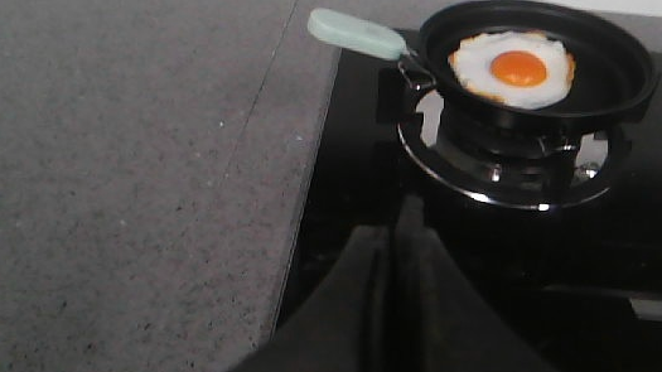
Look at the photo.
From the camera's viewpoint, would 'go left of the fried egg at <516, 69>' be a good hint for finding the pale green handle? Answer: yes
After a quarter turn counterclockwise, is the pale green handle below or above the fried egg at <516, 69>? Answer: below
